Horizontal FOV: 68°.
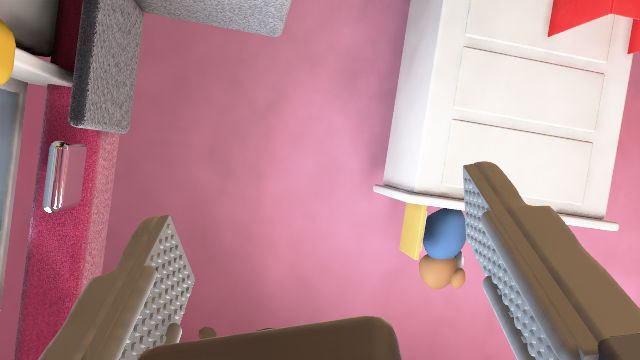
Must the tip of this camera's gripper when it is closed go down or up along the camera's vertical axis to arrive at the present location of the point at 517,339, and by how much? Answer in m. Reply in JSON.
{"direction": "down", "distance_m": 0.023}

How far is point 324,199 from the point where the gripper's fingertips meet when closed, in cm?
244.7

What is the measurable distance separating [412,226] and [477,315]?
1019 mm

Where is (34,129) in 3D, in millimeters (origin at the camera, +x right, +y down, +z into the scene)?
(-1195, -211, 1971)

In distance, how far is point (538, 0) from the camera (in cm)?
196.4

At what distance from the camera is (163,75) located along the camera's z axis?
243.6 centimetres

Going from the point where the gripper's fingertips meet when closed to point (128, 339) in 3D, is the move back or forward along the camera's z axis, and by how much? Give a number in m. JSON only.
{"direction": "back", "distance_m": 0.042}

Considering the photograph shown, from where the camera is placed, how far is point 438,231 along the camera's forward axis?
7.012 feet

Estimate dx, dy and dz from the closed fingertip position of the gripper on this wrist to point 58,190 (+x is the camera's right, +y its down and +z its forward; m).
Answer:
(-0.693, 0.013, 1.091)

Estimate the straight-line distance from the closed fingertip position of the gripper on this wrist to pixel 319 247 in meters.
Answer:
2.483

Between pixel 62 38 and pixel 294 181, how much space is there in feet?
4.497

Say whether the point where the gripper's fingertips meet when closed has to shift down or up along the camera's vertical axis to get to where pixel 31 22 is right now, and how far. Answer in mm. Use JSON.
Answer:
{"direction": "up", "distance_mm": 452}

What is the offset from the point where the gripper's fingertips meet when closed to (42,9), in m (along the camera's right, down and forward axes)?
(-0.802, -0.508, 1.203)

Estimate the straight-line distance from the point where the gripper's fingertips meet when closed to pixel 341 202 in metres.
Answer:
2.465

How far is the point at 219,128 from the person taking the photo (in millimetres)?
2494

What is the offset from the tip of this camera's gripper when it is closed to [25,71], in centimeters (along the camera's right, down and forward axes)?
(-74.1, -28.8, 102.8)

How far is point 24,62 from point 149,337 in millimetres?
1206

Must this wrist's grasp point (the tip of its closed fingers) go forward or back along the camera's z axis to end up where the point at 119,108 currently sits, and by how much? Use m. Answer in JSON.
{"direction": "forward", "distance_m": 1.299}

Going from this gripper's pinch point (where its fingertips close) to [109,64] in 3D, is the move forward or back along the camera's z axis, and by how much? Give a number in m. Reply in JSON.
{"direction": "forward", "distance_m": 1.143}

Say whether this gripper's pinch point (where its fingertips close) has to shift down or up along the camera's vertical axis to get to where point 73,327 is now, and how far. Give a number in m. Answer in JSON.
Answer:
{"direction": "down", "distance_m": 0.020}
